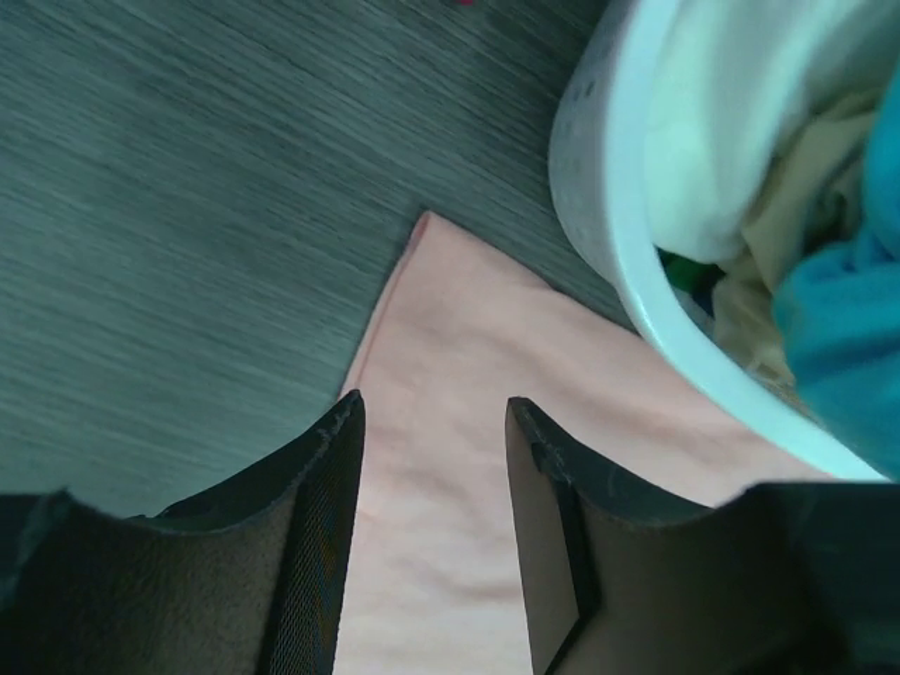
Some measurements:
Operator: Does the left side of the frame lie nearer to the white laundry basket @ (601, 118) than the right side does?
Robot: no
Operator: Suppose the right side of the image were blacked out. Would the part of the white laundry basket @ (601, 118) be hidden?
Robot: yes
